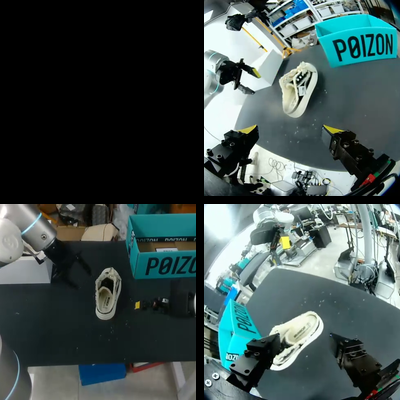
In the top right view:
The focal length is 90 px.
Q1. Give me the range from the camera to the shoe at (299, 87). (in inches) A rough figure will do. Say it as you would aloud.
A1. twelve inches

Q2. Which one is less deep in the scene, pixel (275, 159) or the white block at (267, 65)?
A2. the white block at (267, 65)

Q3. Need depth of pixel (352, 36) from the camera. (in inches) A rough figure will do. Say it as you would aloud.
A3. eight inches

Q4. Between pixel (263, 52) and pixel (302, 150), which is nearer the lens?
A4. pixel (302, 150)

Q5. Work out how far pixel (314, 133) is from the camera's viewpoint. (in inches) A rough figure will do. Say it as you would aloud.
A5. ten inches

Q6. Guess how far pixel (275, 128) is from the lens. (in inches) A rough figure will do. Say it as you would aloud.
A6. fourteen inches

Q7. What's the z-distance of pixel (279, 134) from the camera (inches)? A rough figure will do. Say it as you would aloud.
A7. thirteen inches

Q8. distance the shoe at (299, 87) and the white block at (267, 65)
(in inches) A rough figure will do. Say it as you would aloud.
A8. fifteen inches

